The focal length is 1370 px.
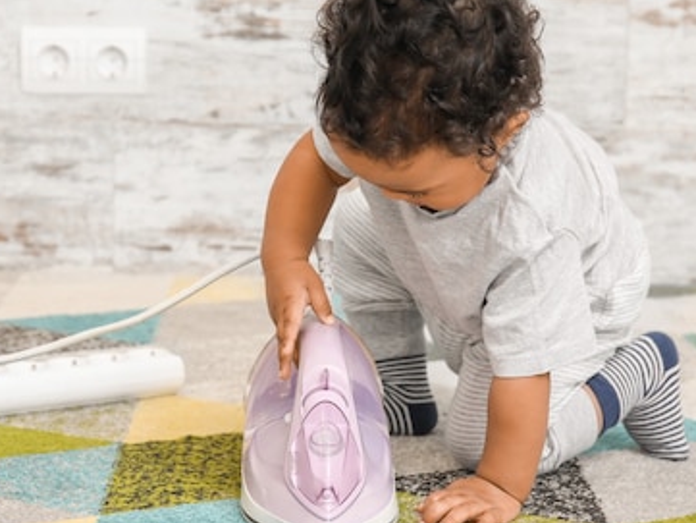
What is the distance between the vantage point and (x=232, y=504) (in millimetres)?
959

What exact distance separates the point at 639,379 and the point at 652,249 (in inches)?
26.7

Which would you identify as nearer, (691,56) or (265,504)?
(265,504)

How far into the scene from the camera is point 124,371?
1169 mm

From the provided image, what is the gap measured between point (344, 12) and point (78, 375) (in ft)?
1.49

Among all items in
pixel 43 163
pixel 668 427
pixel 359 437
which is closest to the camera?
pixel 359 437

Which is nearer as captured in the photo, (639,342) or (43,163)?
(639,342)

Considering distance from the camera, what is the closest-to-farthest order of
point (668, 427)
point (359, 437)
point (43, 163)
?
point (359, 437)
point (668, 427)
point (43, 163)

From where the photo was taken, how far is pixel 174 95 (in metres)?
1.64

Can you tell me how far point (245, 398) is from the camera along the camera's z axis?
3.39 ft

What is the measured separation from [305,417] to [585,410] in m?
0.25

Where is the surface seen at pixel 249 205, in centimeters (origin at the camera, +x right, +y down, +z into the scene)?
(-12, -7, 167)

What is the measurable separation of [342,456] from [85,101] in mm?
866

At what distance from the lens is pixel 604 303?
1.06 m

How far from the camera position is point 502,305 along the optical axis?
3.12 ft

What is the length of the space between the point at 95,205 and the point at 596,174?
2.61 feet

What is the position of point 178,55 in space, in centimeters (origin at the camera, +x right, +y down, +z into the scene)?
(-20, -25, 163)

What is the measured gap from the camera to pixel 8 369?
1136 mm

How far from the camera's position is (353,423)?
2.96 ft

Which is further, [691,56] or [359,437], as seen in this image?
[691,56]

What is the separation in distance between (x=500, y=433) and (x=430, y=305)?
0.14 m

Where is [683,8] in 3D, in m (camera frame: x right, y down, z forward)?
(0.40, -0.31, 1.68)

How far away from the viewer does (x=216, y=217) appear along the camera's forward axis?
66.1 inches
